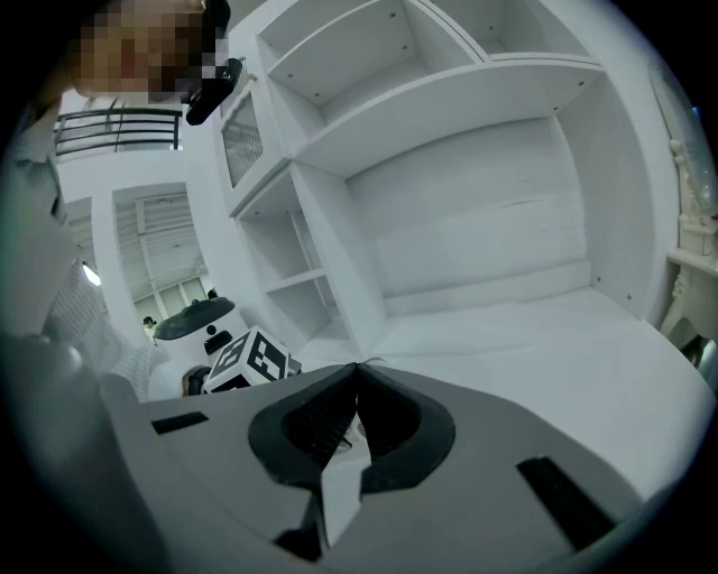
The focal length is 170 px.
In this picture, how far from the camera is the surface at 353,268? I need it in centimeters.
44.8

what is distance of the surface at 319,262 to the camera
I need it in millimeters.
656

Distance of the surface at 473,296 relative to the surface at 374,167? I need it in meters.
0.498

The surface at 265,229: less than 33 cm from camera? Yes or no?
No.

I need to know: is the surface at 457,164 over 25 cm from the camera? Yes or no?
Yes.

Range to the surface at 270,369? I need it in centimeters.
15.7

